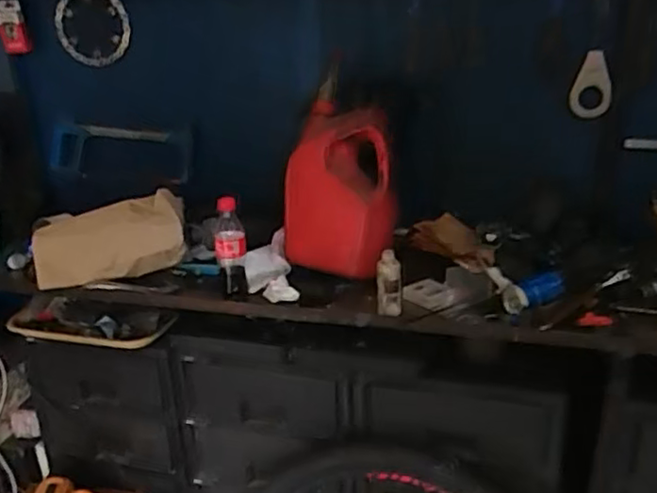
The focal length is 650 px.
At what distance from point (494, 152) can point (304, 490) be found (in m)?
0.745

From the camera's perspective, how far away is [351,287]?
119.3 cm

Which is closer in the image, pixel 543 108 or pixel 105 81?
pixel 543 108

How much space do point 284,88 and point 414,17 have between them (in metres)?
0.348

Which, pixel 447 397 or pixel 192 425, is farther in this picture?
pixel 192 425

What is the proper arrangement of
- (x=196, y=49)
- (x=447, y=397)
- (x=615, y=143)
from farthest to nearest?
(x=196, y=49) → (x=615, y=143) → (x=447, y=397)

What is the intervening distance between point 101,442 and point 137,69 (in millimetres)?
832

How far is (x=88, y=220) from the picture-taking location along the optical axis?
1309 mm

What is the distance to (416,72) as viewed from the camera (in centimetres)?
123.7

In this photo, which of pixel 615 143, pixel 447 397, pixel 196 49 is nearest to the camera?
pixel 447 397

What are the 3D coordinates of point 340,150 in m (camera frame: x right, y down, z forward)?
(0.021, -0.171, 1.163)

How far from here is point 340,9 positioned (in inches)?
46.32

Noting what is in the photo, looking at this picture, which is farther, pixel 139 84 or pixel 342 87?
pixel 139 84

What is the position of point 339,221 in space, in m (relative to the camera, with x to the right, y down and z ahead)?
(0.020, -0.047, 1.200)

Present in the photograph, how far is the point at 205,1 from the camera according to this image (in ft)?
4.221

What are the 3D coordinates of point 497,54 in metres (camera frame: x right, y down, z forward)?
(0.309, -0.352, 1.202)

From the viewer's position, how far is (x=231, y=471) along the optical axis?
1303 mm

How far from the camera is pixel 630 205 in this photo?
122.9 cm

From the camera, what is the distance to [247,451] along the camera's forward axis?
4.196 ft

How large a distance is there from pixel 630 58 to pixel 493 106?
0.813ft

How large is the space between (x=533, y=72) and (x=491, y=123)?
0.383 ft

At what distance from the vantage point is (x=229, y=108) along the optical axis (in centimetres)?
146.0

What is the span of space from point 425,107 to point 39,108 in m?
0.906
